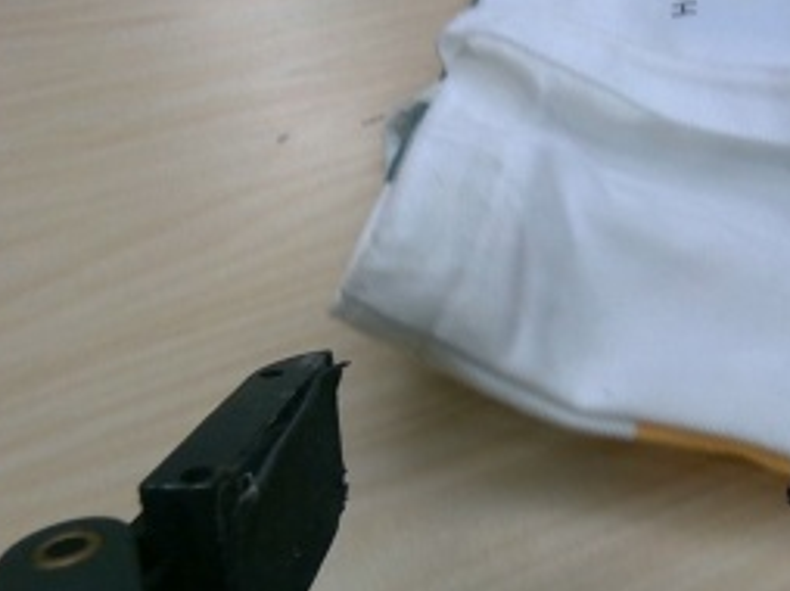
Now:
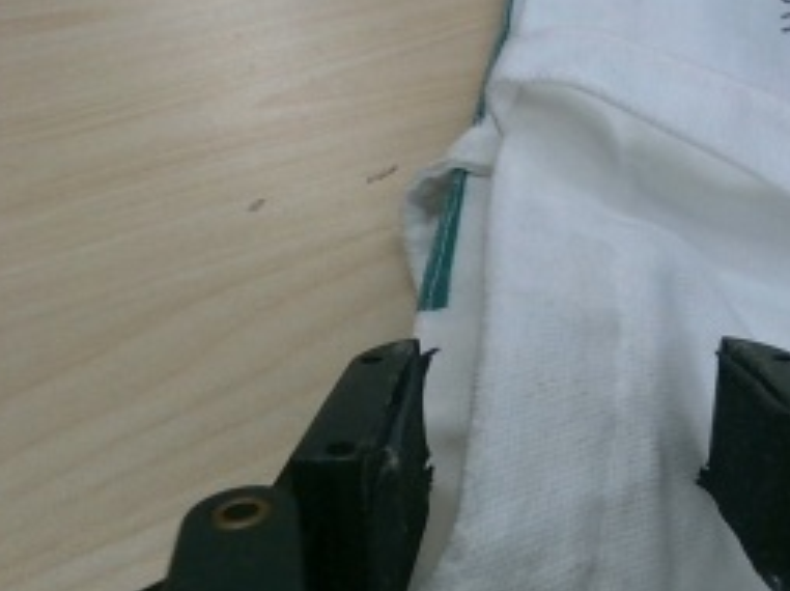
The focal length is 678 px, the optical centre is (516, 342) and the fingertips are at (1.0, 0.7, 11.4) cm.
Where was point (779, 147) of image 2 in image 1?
[640, 80]
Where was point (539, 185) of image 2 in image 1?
[466, 106]
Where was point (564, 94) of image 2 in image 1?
[495, 48]
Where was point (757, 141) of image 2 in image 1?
[624, 75]
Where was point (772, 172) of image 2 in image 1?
[633, 97]
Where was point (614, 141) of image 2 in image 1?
[531, 82]
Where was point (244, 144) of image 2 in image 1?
[274, 100]
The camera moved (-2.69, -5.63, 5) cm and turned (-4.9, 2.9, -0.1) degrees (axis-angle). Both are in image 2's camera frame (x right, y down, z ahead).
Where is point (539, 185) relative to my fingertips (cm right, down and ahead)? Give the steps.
In image 1: (466, 106)
Lens distortion: small
Without the rotation = (466, 106) rotated by (4.9, -2.9, 0.1) degrees = (429, 37)
Shift in y = 37 - 185 = -148 px
Pixels from centre = 37 - 342 = -305 px
Depth = (focal length · move down - pixels from centre · move ahead) / shift = (678 · (-5.63) - (-305) · 5) / (-148) = (-3817.14 - (-1525)) / (-148) = -2292.14 / (-148) = 15.5 cm
Right of the camera = (x - centre x) · depth / focal length = (539 - 516) · 15.5 / 678 = 0.5 cm
Down from the camera = (y - centre y) · depth / focal length = (185 - 342) · 15.5 / 678 = -3.6 cm
Offset = (right, down, depth) - fingertips = (0.5, -3.6, 15.5) - (1.0, 0.7, 11.4) = (-0.5, -4.3, 4.1) cm
Between the fingers? no
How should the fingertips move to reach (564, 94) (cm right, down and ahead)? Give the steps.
In image 1: (495, 48)
Lens distortion: small
Without the rotation = (495, 48) rotated by (4.9, -2.9, 0.1) degrees = (460, -25)
Shift in y = -25 - 94 = -119 px
Pixels from centre = -25 - 342 = -367 px
Depth = (focal length · move down - pixels from centre · move ahead) / shift = (678 · (-5.63) - (-367) · 5) / (-119) = (-3817.14 - (-1835)) / (-119) = -1982.14 / (-119) = 16.7 cm
Right of the camera = (x - centre x) · depth / focal length = (564 - 516) · 16.7 / 678 = 1.2 cm
Down from the camera = (y - centre y) · depth / focal length = (94 - 342) · 16.7 / 678 = -6.1 cm
Offset = (right, down, depth) - fingertips = (1.2, -6.1, 16.7) - (1.0, 0.7, 11.4) = (0.2, -6.8, 5.3) cm
Between the fingers? no
